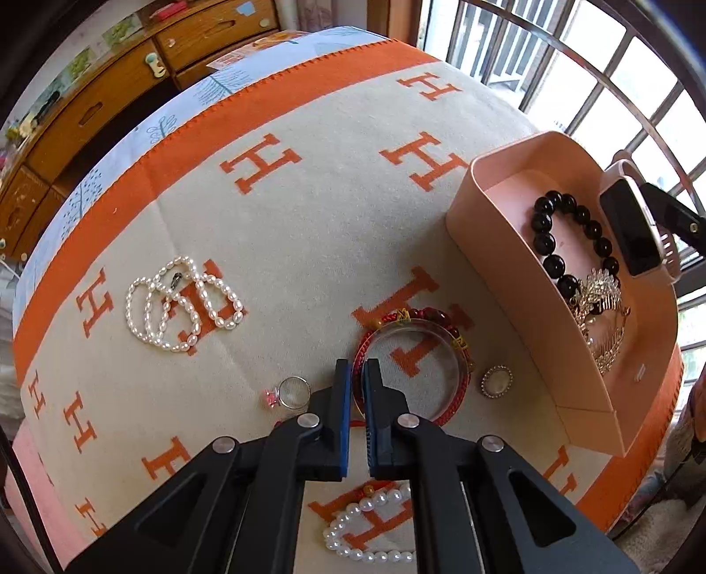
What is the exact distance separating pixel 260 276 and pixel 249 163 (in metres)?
0.090

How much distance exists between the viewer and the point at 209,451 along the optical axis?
0.062m

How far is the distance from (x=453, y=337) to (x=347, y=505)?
10.6cm

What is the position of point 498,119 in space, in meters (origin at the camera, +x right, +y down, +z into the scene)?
(0.133, -0.162, 0.178)

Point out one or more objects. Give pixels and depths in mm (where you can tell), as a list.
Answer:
- pink tray (494, 265): 123 mm
- blanket (308, 230): 152 mm
- spiky gold ornament (602, 309)
- red cord bracelet (412, 362)
- pink stone (288, 393): 130 mm

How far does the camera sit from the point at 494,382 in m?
0.129

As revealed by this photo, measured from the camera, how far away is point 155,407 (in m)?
0.128

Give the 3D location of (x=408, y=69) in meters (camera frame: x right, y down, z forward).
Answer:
(0.058, -0.233, 0.197)

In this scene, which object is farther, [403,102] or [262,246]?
[403,102]

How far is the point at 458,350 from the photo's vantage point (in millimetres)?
132

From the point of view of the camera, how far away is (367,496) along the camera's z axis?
11.5cm

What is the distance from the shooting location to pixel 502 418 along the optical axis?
124mm

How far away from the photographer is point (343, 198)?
0.515 feet

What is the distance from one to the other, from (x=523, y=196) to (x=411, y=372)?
146mm

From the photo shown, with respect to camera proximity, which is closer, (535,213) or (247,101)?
(535,213)

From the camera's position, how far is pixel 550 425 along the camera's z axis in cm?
12.0

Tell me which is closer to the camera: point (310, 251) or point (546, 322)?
point (546, 322)

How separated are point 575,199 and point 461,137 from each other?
0.100m
